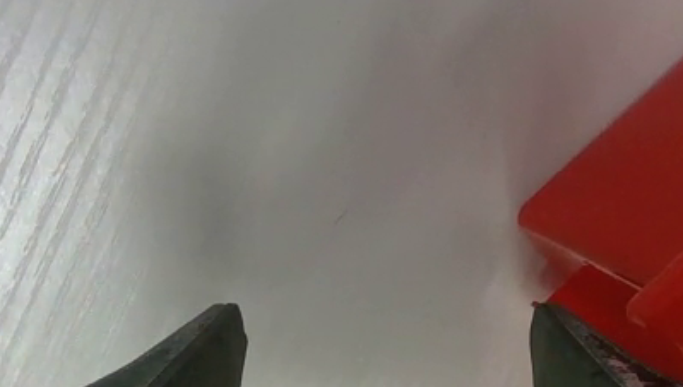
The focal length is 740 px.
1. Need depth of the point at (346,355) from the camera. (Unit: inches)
6.6 in
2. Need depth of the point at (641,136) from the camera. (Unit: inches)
6.1 in
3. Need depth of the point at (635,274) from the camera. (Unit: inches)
4.7 in
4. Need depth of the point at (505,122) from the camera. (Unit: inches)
6.5 in
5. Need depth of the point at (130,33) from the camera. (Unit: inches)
6.0 in
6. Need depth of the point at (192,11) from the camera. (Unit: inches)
6.0 in
